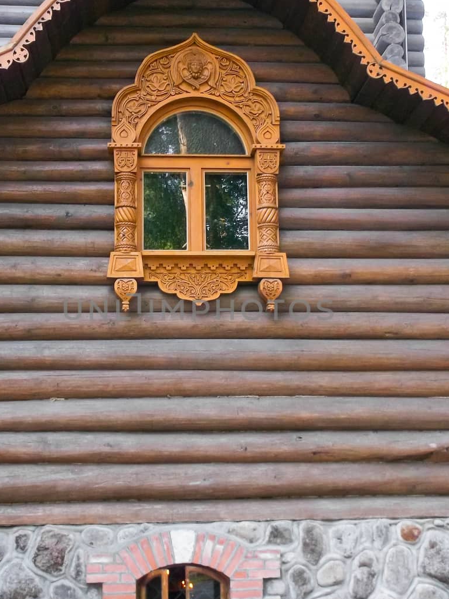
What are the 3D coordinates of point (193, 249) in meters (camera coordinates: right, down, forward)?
(-0.28, -0.44, 6.95)

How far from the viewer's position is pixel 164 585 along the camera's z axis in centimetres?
663

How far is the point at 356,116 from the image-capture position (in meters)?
7.51

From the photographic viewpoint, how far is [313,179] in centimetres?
737

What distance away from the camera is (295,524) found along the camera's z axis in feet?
22.1

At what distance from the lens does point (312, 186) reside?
7389mm

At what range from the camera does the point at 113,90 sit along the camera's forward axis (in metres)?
7.26

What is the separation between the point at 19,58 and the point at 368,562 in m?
5.21

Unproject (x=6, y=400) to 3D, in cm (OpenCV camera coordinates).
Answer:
(-189, 87, 670)

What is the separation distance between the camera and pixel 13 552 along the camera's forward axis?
21.1 ft

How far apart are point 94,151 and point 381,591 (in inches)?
183

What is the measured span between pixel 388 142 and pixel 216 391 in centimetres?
290

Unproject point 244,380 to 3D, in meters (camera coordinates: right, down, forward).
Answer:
(0.17, 0.71, 6.89)

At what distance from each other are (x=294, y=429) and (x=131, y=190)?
256 centimetres

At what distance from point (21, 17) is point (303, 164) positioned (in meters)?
3.71

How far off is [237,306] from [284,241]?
0.75 metres

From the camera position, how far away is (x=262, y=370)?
274 inches

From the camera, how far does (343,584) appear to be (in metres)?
6.72
